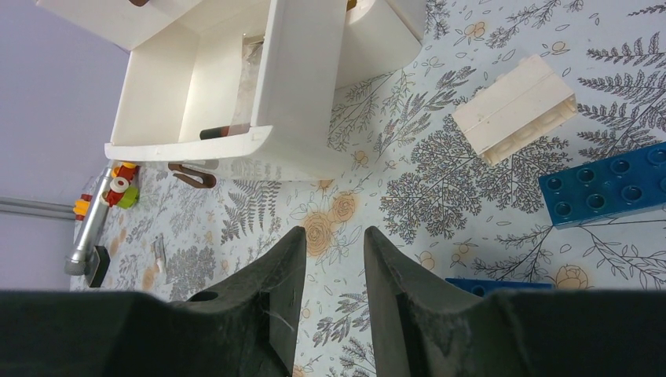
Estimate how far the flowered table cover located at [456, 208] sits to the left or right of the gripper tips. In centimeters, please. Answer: From here, 9.2 cm to the right.
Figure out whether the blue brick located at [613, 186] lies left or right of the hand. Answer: I'm going with right.
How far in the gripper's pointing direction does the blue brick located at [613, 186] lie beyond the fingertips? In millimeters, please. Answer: Close to 40 mm.
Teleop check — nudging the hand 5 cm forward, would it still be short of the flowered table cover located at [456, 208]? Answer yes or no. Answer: yes
